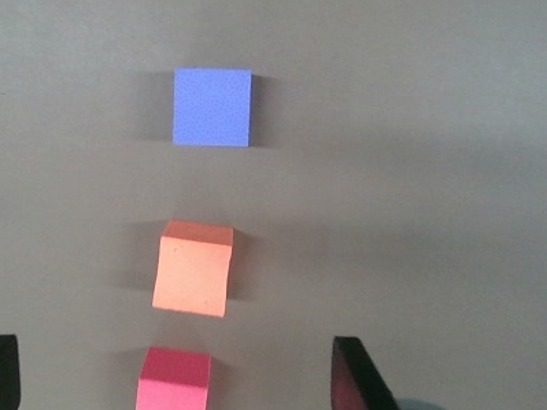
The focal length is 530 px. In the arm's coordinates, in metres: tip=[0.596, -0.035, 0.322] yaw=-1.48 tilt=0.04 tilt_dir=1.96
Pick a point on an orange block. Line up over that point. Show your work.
Orange block: at (196, 250)
Where the gripper would land: (212, 197)
Error right in the image ≈ -0.011 m
Error up in the image ≈ -0.034 m
Image right, in the arm's axes = (cos(yaw), sin(yaw)) = (cos(-1.48), sin(-1.48)) = (0.091, -0.996)
Image up, in the arm's axes = (-sin(yaw), cos(yaw)) = (0.996, 0.091)
Move = error right * image right + error up * image up = -0.011 * (0.091, -0.996) + (-0.034) * (0.996, 0.091) = (-0.035, 0.008) m
New position = tip + move = (0.596, -0.035) + (-0.035, 0.008) = (0.561, -0.027) m
Distance to move = sqrt((-0.035)^2 + 0.008^2) = 0.036 m
Lined up already (within 0.02 m)? 0.036 >= 0.02, so no
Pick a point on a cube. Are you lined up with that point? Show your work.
Cube: at (211, 98)
Where the gripper would land: (212, 197)
Error right in the image ≈ 0.003 m
Error up in the image ≈ 0.089 m
Image right, in the arm's axes = (cos(yaw), sin(yaw)) = (cos(-1.48), sin(-1.48)) = (0.091, -0.996)
Image up, in the arm's axes = (-sin(yaw), cos(yaw)) = (0.996, 0.091)
Move = error right * image right + error up * image up = 0.003 * (0.091, -0.996) + 0.089 * (0.996, 0.091) = (0.089, 0.005) m
New position = tip + move = (0.596, -0.035) + (0.089, 0.005) = (0.685, -0.030) m
Distance to move = sqrt(0.089^2 + 0.005^2) = 0.089 m
Lined up (within 0.02 m)? 0.089 >= 0.02, so no
